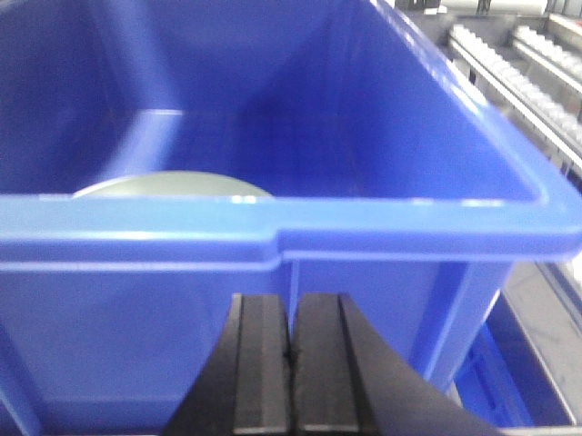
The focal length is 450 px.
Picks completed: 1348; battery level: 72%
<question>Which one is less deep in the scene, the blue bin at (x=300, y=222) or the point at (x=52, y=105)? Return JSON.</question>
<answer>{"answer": "blue bin at (x=300, y=222)"}</answer>
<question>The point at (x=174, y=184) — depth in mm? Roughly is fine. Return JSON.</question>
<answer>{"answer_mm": 393}</answer>
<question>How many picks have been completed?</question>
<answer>1348 picks</answer>
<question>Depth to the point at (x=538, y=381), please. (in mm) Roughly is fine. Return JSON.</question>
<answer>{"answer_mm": 290}</answer>
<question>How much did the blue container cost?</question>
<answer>Can't tell from the photo.</answer>
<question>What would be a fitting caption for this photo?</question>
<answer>A gripper faces a blue plastic bin with a pale, rounded object inside.</answer>
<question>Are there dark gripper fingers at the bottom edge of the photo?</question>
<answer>Yes, two dark fingers show at the bottom edge.</answer>
